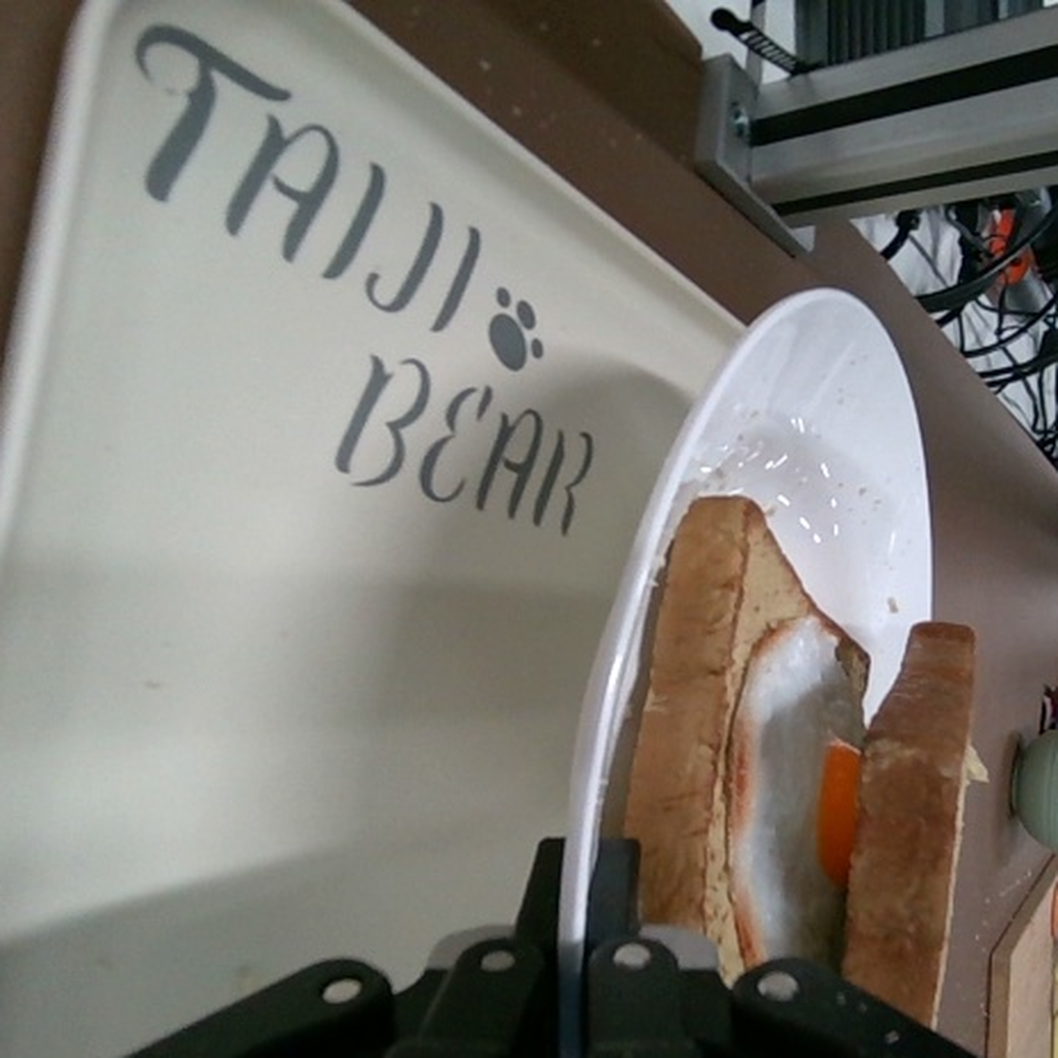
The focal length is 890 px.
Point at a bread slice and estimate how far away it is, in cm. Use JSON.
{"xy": [915, 751], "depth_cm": 17.3}
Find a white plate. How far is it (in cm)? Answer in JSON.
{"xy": [803, 427], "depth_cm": 22.6}
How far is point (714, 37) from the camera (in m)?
0.307
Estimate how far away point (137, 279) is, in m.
0.147
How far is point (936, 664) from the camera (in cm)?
21.5
